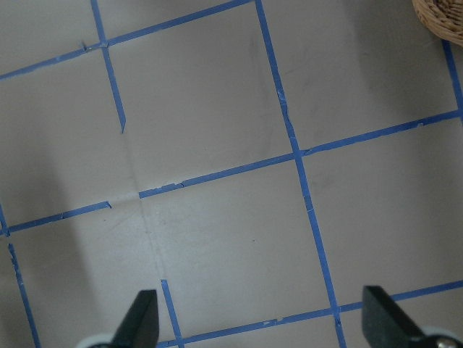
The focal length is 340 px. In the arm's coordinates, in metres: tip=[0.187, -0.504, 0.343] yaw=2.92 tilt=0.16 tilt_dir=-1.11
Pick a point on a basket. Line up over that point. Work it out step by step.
Basket: at (441, 16)
Where the gripper would land: (266, 215)
Error right in the image ≈ 0.217 m
Error up in the image ≈ 0.244 m
Image right, in the arm's axes = (cos(yaw), sin(yaw)) = (cos(2.92), sin(2.92)) = (-0.976, 0.220)
Image up, in the arm's axes = (-sin(yaw), cos(yaw)) = (-0.220, -0.976)
Move = error right × image right + error up × image up = 0.217 × (-0.976, 0.220) + 0.244 × (-0.220, -0.976) = (-0.265, -0.190) m
Goal = tip + move = (0.187, -0.504) + (-0.265, -0.190) = (-0.078, -0.694) m
Length of the move = √((-0.265)² + (-0.190)²) = 0.326 m
Already lined up (within 0.02 m)? 0.326 ≥ 0.02, so no
